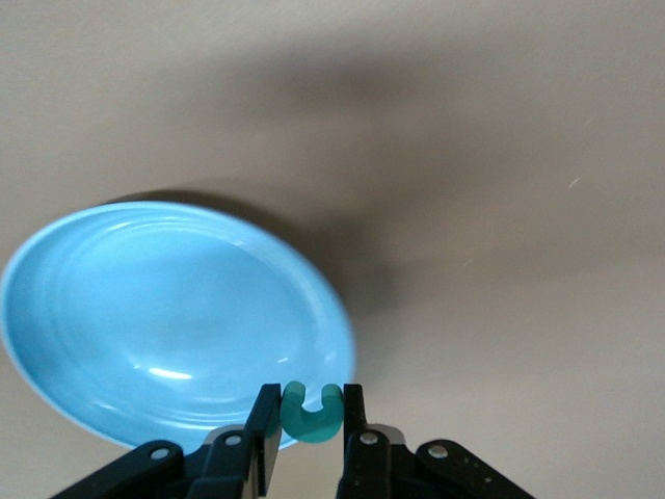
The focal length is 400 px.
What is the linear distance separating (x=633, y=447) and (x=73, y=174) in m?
0.438

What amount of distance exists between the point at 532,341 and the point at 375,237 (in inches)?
5.21

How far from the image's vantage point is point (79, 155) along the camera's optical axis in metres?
0.200

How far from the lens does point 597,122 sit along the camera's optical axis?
19.4cm

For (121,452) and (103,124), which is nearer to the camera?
(103,124)

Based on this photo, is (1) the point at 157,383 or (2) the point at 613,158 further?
(1) the point at 157,383

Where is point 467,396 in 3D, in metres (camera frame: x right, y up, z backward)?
(0.095, -0.103, -0.290)

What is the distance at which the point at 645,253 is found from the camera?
231 millimetres

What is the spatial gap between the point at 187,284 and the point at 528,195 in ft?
0.633

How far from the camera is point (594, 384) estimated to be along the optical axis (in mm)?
284

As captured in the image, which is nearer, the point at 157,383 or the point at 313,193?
the point at 313,193

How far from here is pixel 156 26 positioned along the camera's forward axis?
0.172 metres

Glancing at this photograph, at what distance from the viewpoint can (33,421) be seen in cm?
30.1

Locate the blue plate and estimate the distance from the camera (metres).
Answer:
(157,311), 0.238 metres

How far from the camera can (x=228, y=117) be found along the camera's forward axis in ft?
0.629

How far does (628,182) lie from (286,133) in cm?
17.9

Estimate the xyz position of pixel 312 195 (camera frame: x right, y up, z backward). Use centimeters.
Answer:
(-1.2, 3.0, -21.2)

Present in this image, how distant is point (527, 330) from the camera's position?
25.9cm
